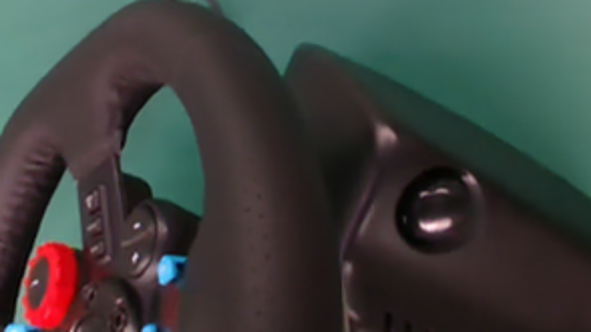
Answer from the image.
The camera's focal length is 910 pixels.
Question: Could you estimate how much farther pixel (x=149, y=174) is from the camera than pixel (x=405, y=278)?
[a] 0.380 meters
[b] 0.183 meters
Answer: [b]

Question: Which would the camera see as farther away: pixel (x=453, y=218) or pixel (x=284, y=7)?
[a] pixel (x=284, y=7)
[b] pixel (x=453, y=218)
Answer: [a]

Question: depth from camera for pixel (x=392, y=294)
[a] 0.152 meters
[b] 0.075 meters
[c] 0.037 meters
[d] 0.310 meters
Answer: [d]

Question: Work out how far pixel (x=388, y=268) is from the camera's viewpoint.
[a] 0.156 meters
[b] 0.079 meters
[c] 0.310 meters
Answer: [c]

